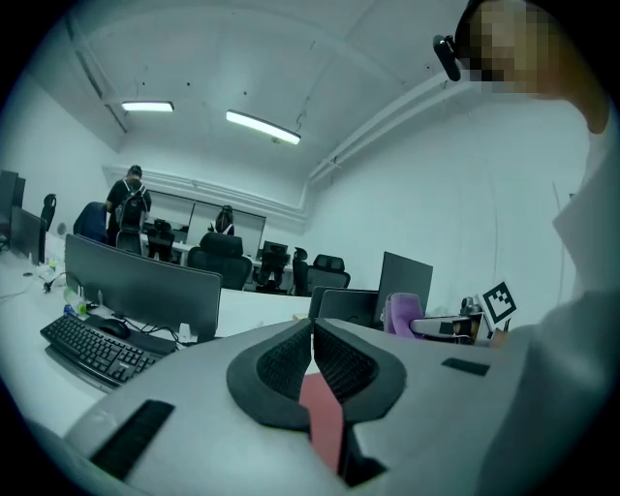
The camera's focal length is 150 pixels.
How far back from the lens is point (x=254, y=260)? Approximately 3.04 meters.
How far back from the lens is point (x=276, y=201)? Approximately 2.93 meters.
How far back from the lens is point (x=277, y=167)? Approximately 3.19 meters.
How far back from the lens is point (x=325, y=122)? Approximately 2.06 meters.
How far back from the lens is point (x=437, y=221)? Approximately 1.06 meters.
